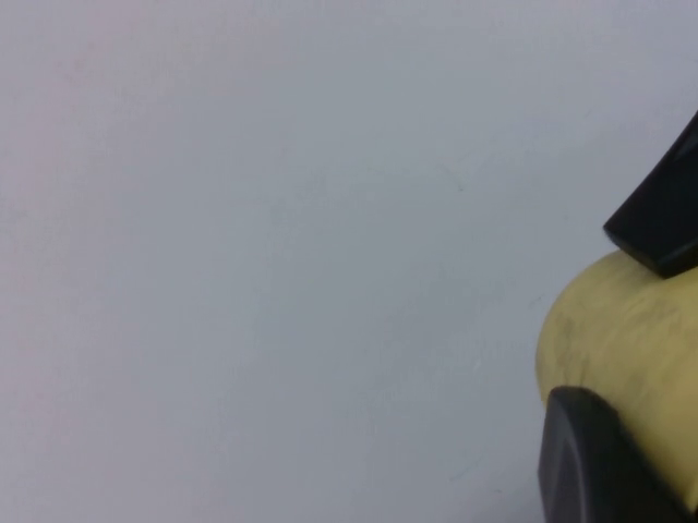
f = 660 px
**Question:** does point (x=505, y=250) sit further than 1000 millimeters away from the lens
**Answer:** no

**Question:** In terms of depth, which comes first from the camera: point (x=248, y=161) or point (x=532, y=259)?
**Answer:** point (x=248, y=161)

**Question:** Let me know the depth of point (x=369, y=92).
**Answer:** approx. 455 millimeters

**Question:** What is the distance between the camera and point (x=31, y=467)?
**Answer:** approx. 451 millimeters

